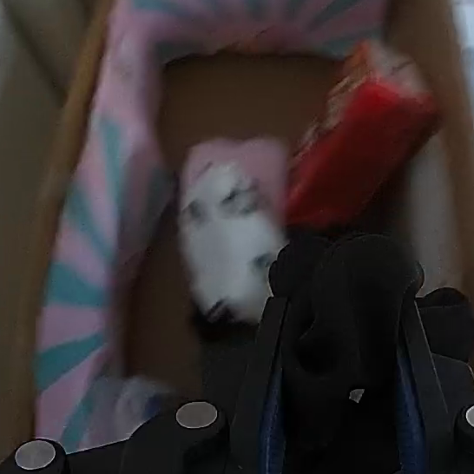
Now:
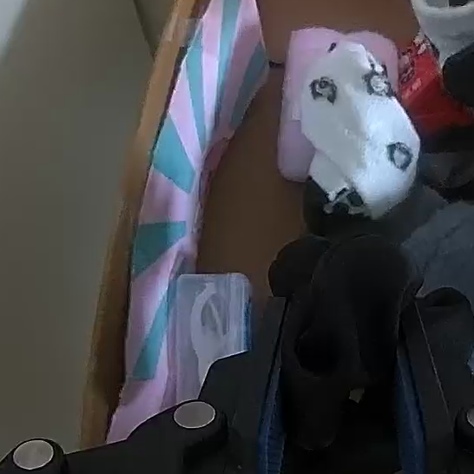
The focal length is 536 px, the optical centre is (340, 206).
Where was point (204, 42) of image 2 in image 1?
[92, 183]
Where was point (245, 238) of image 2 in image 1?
[165, 342]
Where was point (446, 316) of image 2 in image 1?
on the gripper
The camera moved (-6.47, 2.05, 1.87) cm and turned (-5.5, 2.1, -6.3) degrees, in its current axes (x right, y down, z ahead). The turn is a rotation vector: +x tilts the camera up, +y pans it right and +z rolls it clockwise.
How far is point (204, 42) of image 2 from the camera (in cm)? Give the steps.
Same point in image 1: (92, 183)
Lens distortion: too large to triangulate
Depth by eye: about 20.1 cm
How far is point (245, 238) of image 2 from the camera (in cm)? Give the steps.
Same point in image 1: (165, 342)
Lens distortion: too large to triangulate
Depth by eye: about 25.3 cm
